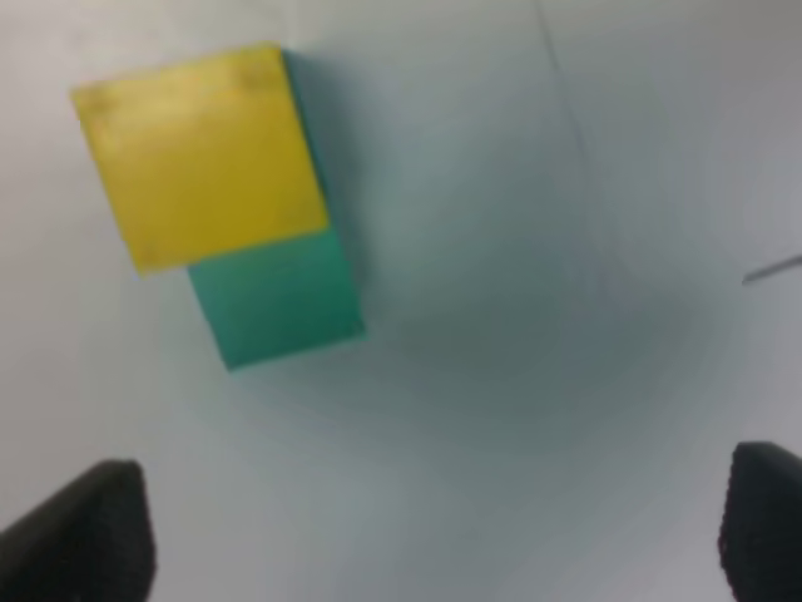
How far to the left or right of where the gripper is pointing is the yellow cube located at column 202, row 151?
0.049 meters to the left
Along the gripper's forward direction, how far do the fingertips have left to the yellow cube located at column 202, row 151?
about 0.075 meters
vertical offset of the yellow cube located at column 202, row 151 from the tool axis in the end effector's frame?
0.040 meters up
